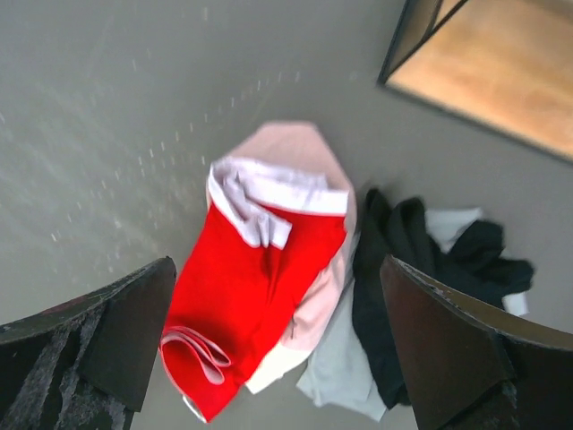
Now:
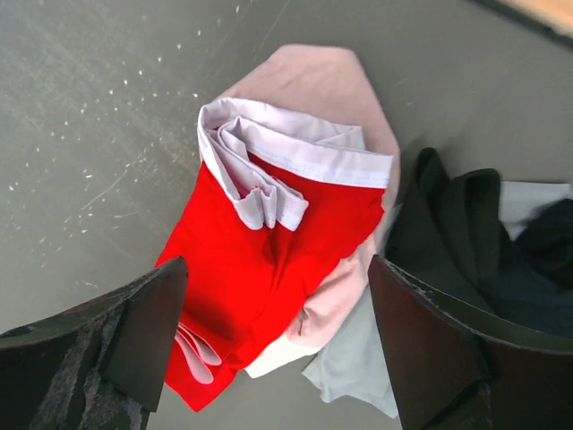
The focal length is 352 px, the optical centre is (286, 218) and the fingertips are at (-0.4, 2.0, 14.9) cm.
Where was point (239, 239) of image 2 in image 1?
[241, 259]
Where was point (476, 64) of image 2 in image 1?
[398, 131]
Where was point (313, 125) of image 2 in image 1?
[291, 174]
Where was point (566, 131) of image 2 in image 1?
[467, 172]
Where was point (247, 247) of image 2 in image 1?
[247, 264]
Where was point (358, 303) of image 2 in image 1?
[336, 310]
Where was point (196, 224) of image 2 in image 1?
[205, 254]
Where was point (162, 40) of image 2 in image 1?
[179, 122]
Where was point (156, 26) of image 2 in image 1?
[175, 113]
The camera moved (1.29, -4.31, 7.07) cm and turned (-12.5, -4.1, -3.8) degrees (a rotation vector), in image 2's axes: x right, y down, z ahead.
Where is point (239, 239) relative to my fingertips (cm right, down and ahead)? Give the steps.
Match in image 1: (241, 259)
Lens distortion: small
Without the rotation = (241, 259) rotated by (12.5, 4.1, 3.8) degrees = (266, 180)
Shift in y = 180 - 239 = -59 px
Pixels from centre = 180 - 218 = -38 px
Depth = (focal length * move down - pixels from centre * move ahead) / shift = (352 * (-4.31) - (-38) * 7.07) / (-59) = (-1517.12 - (-268.66)) / (-59) = -1248.46 / (-59) = 21.2 cm
Right of the camera = (x - centre x) * depth / focal length = (239 - 286) * 21.2 / 352 = -2.8 cm
Down from the camera = (y - centre y) * depth / focal length = (239 - 218) * 21.2 / 352 = 1.3 cm
From the fingertips = (right, down, depth) - fingertips = (-2.8, 1.3, 21.2) - (-0.4, 2.0, 14.9) = (-2.4, -0.7, 6.3) cm
Between the fingers? no
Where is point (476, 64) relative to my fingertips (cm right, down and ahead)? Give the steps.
Match in image 1: (398, 131)
Lens distortion: small
Without the rotation = (398, 131) rotated by (12.5, 4.1, 3.8) degrees = (446, 49)
Shift in x = 446 - 476 = -30 px
Pixels from centre = 446 - 286 = 160 px
Depth = (focal length * move right - pixels from centre * move ahead) / shift = (352 * 1.29 - 160 * 7.07) / (-30) = (454.08 - 1131.2) / (-30) = -677.12 / (-30) = 22.6 cm
Right of the camera ~ 12.4 cm
Down from the camera ~ -9.9 cm
From the fingertips = (right, down, depth) - fingertips = (12.4, -9.9, 22.6) - (-0.4, 2.0, 14.9) = (12.8, -11.9, 7.7) cm
Between the fingers? no
